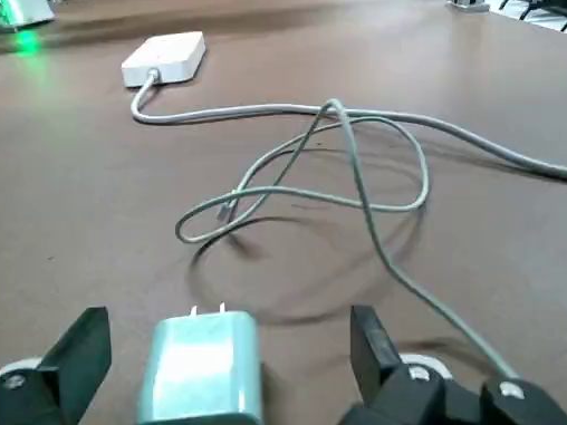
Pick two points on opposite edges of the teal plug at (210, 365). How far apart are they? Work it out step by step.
Actual size ≈ 4.1 cm
Opposite edges: (146, 365), (259, 365)
Size in pixels = 259 − 146 = 113 px
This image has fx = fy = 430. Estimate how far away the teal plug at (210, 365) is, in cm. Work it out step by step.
Depth = focal length × actual size / size in pixels = 430 × 4.1 / 113 = 15.6 cm
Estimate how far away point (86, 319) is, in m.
0.13
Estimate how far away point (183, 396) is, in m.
0.14
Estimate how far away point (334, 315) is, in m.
0.20
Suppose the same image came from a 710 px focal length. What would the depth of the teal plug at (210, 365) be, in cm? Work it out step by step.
Depth = focal length × actual size / size in pixels = 710 × 4.1 / 113 = 25.8 cm
